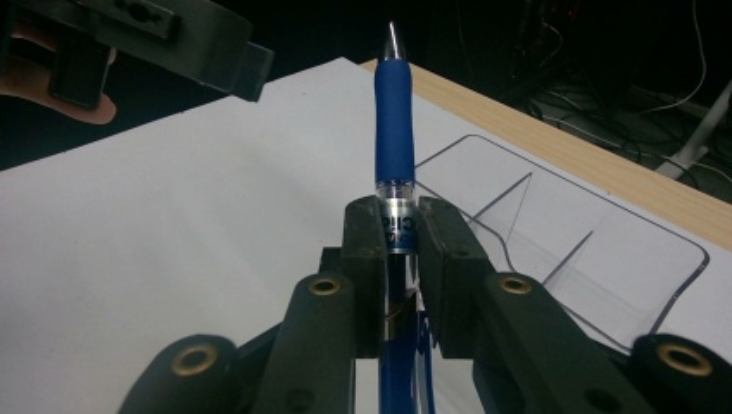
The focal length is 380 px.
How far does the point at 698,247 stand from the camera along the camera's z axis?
16.1 centimetres

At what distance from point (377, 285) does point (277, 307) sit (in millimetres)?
205

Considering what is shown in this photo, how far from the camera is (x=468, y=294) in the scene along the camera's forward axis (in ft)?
0.239

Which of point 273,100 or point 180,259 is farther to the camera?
point 273,100

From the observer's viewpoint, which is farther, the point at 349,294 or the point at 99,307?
the point at 99,307

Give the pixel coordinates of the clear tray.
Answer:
[596,250]

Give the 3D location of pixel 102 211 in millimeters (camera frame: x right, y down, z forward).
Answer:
(-232, 4, 329)

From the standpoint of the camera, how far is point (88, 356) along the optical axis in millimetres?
235

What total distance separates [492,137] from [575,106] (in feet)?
5.292

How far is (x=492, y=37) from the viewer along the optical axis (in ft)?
4.736

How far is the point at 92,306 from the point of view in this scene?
0.261 m

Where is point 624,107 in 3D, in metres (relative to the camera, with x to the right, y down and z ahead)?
(1.186, -0.452, 1.705)

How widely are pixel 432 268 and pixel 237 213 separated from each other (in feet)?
0.912

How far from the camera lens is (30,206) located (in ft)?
1.093

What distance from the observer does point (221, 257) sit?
292 mm

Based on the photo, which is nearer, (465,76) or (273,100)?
(273,100)

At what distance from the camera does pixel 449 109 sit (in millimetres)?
487

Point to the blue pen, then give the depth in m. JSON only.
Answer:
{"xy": [394, 121], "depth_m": 0.090}

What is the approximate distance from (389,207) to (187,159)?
1.154ft
